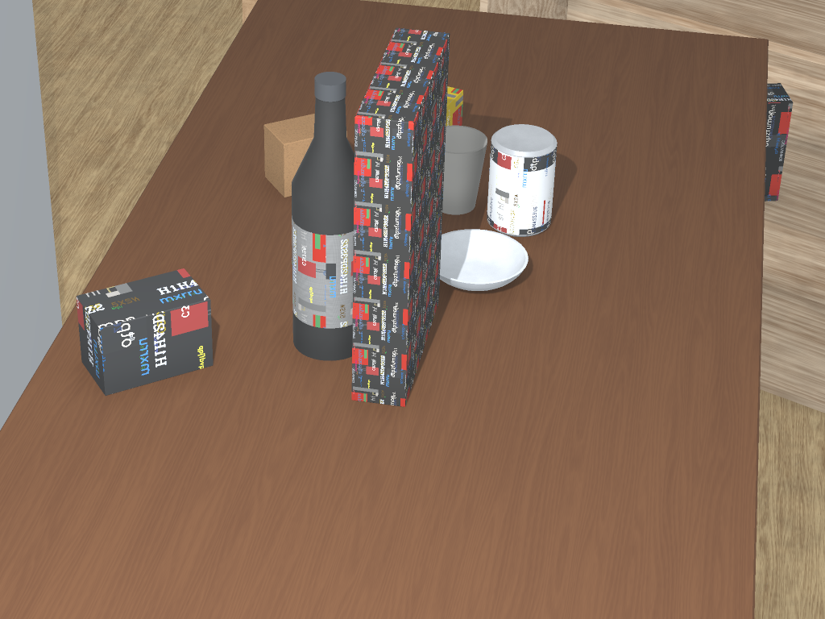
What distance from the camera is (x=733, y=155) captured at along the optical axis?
2288 millimetres

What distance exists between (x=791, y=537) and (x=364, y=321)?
4.515ft

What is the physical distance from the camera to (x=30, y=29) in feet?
9.059

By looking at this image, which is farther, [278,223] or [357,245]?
[278,223]

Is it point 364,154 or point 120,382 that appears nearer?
point 364,154

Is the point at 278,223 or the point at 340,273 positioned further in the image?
the point at 278,223

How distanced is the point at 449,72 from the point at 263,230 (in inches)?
18.68

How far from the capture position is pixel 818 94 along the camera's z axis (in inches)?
129.99

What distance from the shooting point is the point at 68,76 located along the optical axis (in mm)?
4244

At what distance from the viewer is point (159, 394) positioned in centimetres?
183.8

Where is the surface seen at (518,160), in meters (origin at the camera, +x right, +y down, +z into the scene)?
(0.118, -0.165, 2.053)

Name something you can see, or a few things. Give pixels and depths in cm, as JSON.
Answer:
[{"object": "cup", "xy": [462, 168], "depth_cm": 210.7}, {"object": "box", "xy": [398, 213], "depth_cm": 171.2}]

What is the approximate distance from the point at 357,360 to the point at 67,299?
1761 mm

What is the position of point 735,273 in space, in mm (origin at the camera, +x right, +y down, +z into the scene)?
(360, -40, 2058)

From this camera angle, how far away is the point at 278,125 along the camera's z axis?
7.122ft

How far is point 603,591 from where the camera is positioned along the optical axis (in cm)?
161.2

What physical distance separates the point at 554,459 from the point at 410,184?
0.302 metres

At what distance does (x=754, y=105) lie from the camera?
2.404 metres
